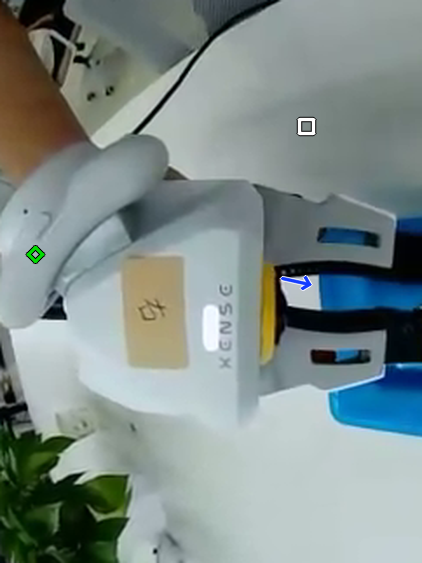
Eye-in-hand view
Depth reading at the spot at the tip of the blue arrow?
27.9 cm

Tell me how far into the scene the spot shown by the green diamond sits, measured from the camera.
8.1 cm

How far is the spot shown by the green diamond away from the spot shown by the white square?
24.3 cm

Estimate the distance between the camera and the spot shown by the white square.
26.4 cm

